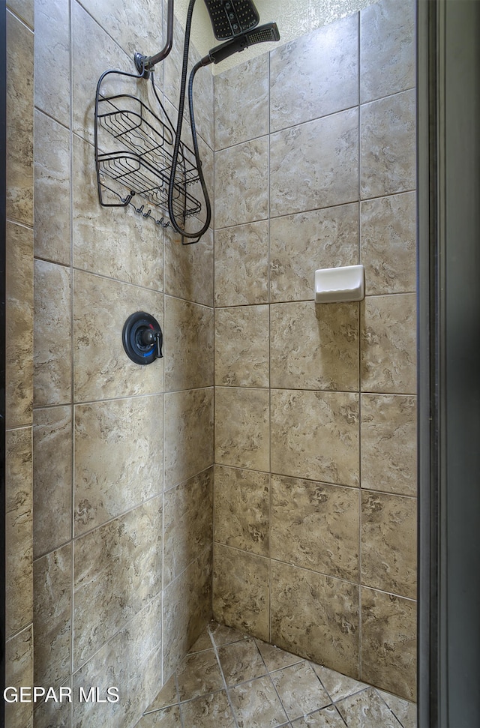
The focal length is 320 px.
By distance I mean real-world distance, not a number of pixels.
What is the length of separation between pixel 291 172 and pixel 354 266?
0.47 meters

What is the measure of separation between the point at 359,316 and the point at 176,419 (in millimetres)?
747

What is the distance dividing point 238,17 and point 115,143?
0.58 meters

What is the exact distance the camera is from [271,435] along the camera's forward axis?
1.29m

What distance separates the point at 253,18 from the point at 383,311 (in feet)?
3.29

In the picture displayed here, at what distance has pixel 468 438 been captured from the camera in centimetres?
32

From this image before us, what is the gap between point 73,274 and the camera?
792 millimetres

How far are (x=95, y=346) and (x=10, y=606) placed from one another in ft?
1.81

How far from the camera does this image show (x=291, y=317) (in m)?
1.25

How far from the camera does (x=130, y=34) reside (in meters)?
0.96

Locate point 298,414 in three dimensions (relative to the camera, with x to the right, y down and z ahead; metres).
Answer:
(0.22, 0.20, 1.24)

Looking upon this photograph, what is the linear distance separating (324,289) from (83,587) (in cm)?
113

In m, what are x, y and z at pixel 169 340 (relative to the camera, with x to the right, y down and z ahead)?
(-0.25, -0.08, 1.14)

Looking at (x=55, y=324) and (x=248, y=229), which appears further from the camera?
(x=248, y=229)

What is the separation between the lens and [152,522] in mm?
1046

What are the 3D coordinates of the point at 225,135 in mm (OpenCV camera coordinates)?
(-62, -973, 1382)

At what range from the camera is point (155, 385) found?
106cm

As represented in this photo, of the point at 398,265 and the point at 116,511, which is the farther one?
the point at 398,265

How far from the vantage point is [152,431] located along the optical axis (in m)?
1.05

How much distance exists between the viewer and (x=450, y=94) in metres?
0.33

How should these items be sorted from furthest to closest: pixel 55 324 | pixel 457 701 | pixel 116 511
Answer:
pixel 116 511, pixel 55 324, pixel 457 701

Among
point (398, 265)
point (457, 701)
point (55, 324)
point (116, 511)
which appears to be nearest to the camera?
point (457, 701)
